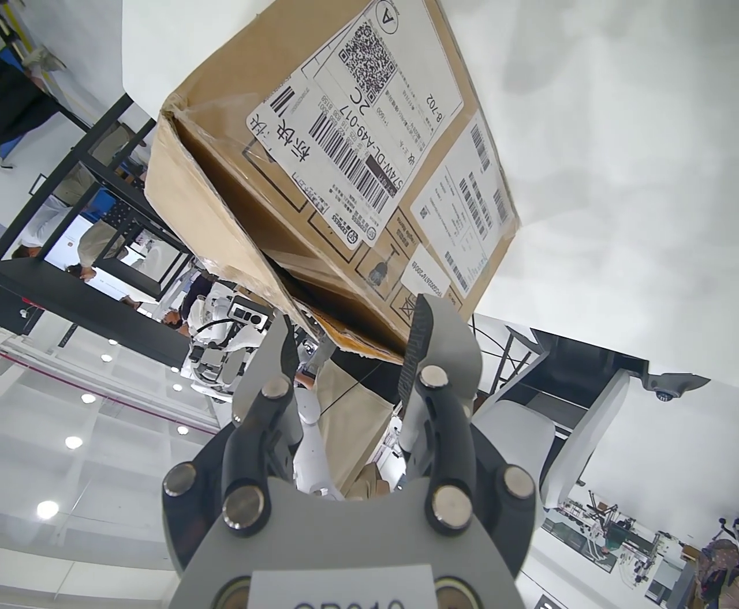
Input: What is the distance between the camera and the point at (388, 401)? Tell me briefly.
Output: 99.7 centimeters, roughly.
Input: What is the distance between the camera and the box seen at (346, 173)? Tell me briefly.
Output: 13.9 centimeters, roughly.
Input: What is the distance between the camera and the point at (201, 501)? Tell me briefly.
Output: 6.2 centimeters, roughly.
